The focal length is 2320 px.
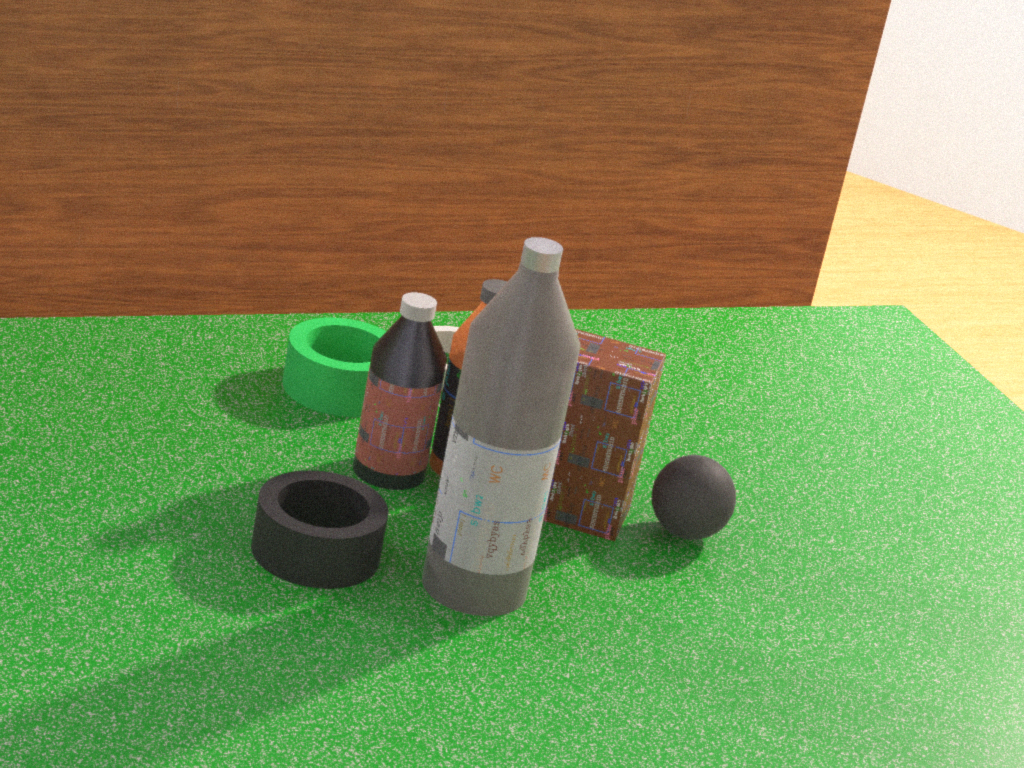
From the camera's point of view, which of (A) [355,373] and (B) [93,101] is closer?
(A) [355,373]

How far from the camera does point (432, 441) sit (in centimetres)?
212.8

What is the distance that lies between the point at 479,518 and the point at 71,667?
34.0 cm

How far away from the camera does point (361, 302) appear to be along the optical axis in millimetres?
2565

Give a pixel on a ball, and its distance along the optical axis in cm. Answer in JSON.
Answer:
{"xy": [693, 497], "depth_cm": 200.8}

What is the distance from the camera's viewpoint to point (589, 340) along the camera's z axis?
2.008m

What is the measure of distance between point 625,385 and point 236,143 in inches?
25.23

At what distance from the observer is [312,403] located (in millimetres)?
2139

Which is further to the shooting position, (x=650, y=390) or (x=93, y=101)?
(x=93, y=101)

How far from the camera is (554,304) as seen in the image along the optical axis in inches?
70.24

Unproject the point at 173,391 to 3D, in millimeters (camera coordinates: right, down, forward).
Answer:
(-309, 7, 2124)

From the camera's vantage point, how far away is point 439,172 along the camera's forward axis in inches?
99.31

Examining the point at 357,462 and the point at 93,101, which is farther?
the point at 93,101

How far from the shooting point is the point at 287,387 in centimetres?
215.9

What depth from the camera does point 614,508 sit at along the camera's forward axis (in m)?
2.012

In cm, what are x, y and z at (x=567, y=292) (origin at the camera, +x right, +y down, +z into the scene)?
(6.4, -10.5, 266.5)

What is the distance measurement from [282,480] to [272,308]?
0.630m

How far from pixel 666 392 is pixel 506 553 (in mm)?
493

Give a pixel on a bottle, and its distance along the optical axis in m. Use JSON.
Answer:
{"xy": [503, 441], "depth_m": 1.808}
